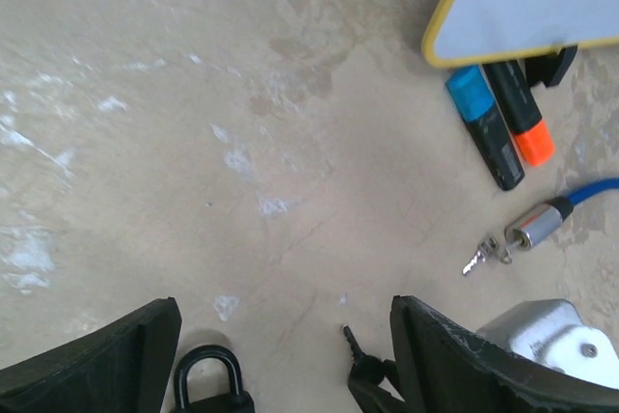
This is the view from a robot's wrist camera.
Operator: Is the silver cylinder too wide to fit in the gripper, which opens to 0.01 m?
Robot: yes
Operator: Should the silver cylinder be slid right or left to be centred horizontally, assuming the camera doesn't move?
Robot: left
